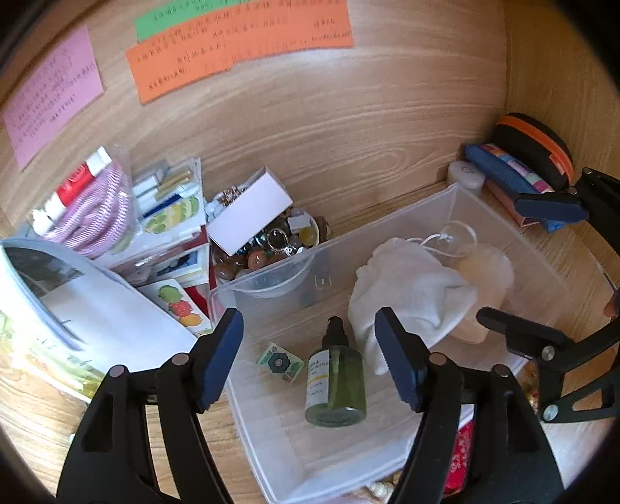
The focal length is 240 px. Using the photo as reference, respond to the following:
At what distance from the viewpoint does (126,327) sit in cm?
13.4

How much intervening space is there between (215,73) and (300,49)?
0.262ft

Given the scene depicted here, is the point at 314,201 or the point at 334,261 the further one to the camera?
the point at 314,201

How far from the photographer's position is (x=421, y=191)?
327mm

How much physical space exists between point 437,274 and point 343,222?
177 mm

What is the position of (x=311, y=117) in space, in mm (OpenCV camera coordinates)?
(2, -134, 214)

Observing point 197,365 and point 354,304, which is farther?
point 354,304

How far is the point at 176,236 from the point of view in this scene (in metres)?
0.13

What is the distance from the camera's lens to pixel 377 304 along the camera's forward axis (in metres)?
0.16

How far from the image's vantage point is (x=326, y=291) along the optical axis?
0.763 ft

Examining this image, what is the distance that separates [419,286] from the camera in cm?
14.1

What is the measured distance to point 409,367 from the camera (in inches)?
2.78

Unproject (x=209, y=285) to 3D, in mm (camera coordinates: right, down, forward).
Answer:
(-79, 28, 172)

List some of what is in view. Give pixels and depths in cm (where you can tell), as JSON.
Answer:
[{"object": "pink cord bag", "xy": [97, 206]}, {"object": "white drawstring pouch", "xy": [411, 287], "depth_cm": 14.3}, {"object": "clear plastic bin", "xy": [453, 192]}, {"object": "round black-and-orange case", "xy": [535, 147]}, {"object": "mahjong tile", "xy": [280, 363], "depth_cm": 18.1}, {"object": "green bottle", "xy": [336, 382], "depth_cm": 13.6}]

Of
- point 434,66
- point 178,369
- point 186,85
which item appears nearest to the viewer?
point 178,369

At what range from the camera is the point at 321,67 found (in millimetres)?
180

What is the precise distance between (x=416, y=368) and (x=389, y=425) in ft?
0.41

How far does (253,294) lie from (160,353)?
10.7 centimetres
